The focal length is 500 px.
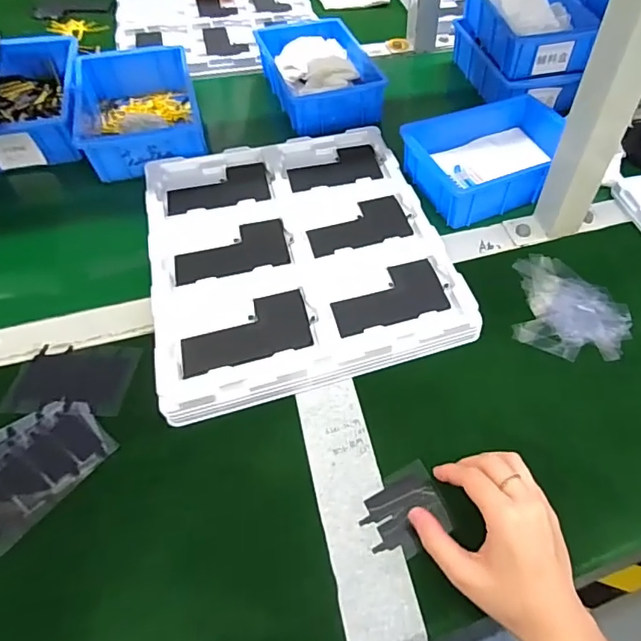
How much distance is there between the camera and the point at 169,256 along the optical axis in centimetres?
50.9

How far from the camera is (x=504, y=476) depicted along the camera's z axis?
34.3 centimetres

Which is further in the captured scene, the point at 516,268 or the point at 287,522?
the point at 516,268

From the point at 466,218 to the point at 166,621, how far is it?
0.43 metres

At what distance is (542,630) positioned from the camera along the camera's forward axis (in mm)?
302

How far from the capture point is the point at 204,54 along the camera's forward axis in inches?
30.19

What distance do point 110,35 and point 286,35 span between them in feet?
0.97

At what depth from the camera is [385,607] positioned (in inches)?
13.78

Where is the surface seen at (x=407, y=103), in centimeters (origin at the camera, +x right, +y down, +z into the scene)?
(15.2, -37.6, 81.5)

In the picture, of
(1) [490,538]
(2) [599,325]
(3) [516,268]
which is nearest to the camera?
(1) [490,538]

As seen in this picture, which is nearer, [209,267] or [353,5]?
[209,267]

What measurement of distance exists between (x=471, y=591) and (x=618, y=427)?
0.580ft

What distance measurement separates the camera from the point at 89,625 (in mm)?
365

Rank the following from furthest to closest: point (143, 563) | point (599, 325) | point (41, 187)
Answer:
point (41, 187) → point (599, 325) → point (143, 563)

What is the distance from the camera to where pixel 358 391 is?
439 mm

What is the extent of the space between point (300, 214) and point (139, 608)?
0.35 metres

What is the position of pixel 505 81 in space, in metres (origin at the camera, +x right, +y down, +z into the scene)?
(0.250, -0.325, 0.614)

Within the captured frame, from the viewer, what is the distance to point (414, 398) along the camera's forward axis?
0.44 metres

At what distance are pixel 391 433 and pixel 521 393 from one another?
12.1cm

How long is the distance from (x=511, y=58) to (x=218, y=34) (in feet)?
1.57

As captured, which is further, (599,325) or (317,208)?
(317,208)

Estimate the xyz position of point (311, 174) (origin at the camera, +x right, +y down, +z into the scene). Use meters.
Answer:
(-0.006, -0.171, 0.572)

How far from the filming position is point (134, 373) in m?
0.47
